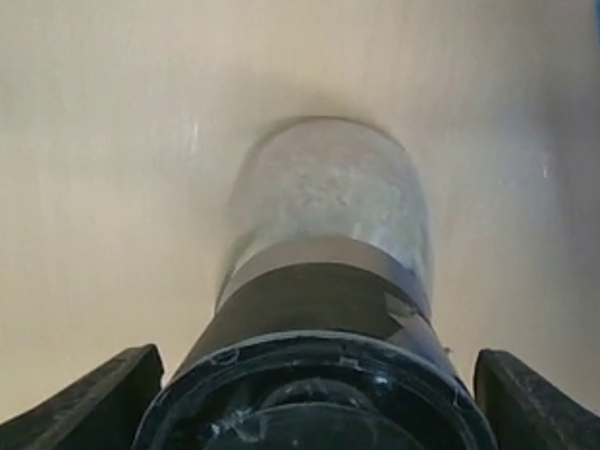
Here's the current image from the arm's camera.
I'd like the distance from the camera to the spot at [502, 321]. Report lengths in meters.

0.255 meters

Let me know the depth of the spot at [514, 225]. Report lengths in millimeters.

241 millimeters

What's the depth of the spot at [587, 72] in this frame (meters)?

0.222 meters

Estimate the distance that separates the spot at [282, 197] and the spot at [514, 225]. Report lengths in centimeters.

8.7 centimeters

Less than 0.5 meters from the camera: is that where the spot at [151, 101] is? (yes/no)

Yes

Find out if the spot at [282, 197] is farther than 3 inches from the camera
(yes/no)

Yes

